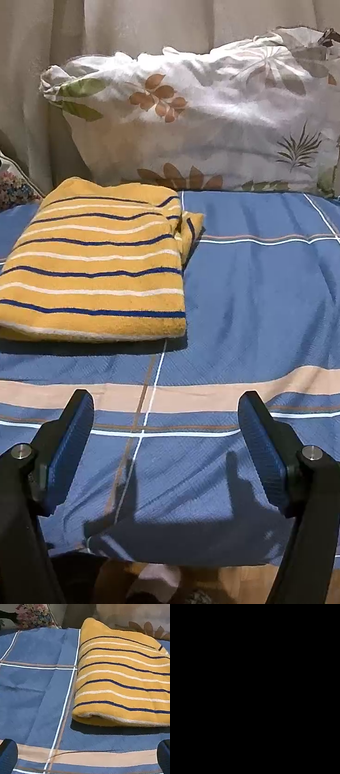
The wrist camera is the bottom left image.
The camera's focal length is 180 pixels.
Operator: I'd like the distance from the camera to the surface at x=60, y=675. Measure in inches. Round it.
Robot: 15 inches
Operator: Please report the distance between the lens and the folded garment at x=130, y=679. Measure in inches. Round it.
Robot: 12 inches
Operator: What distance is the surface at x=83, y=766 from the camera at (inches)? Round it.
Robot: 10 inches
Operator: Depth reading at the surface at x=36, y=607 (inches)? Round it.
Robot: 18 inches
Operator: How much farther away does the surface at x=43, y=654 sit than the surface at x=53, y=744 (inches)? Round it.
Robot: 6 inches
Operator: Could you estimate how far the surface at x=101, y=665 is from the camera (inches)? Round it.
Robot: 12 inches
Operator: So how far away from us is the surface at x=166, y=723 in this picture (inches)? Round it.
Robot: 11 inches
Operator: Find the distance between the folded garment at x=130, y=679 and the surface at x=101, y=665. Measure in inches. Round it.
Robot: 2 inches
